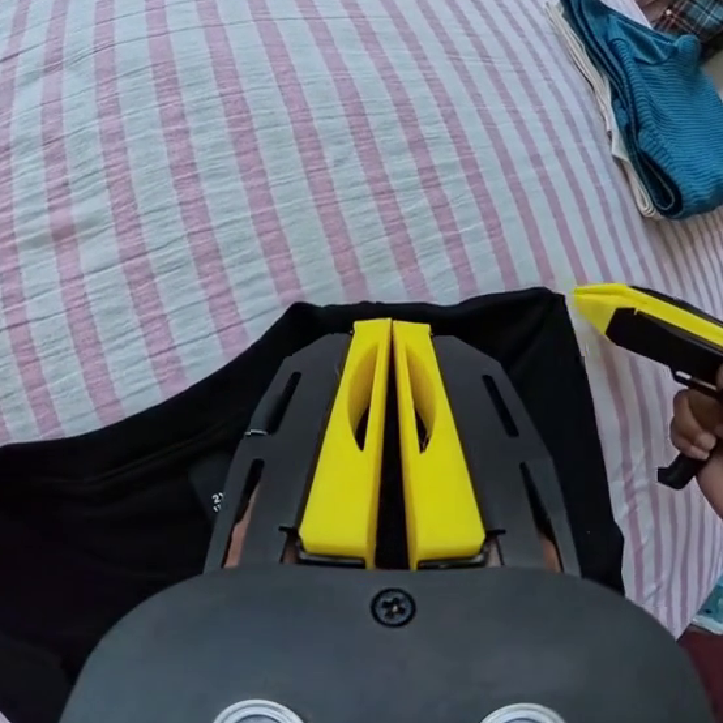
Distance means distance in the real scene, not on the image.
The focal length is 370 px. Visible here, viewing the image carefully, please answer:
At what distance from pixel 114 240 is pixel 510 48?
409 mm

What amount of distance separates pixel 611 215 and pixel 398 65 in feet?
0.873

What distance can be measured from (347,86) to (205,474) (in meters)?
0.278

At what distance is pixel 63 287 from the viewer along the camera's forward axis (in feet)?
0.557

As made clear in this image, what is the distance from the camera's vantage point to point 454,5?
0.254 meters

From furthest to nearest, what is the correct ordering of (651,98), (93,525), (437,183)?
1. (651,98)
2. (437,183)
3. (93,525)

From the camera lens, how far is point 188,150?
19.0cm

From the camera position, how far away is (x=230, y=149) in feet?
0.653

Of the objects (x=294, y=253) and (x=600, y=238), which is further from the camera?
(x=600, y=238)

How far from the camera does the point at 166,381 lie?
0.632 feet

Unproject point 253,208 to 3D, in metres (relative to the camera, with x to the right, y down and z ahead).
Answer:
(-0.067, -0.092, 0.207)

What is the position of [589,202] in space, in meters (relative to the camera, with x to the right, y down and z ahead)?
(0.229, -0.156, 0.302)

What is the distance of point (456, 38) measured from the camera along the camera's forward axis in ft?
0.831

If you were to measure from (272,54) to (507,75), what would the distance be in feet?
0.755

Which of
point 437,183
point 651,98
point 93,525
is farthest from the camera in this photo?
point 651,98

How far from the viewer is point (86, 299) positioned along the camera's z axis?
0.175m

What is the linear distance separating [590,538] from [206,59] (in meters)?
0.509

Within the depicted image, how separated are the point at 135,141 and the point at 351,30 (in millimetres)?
194

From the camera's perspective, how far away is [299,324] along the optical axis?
7.98 inches

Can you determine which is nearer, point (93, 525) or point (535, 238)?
point (93, 525)

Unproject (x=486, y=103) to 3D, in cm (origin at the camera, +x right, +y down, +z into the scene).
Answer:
(11.0, -22.8, 26.3)

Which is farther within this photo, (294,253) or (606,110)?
(606,110)

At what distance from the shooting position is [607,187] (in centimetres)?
31.4
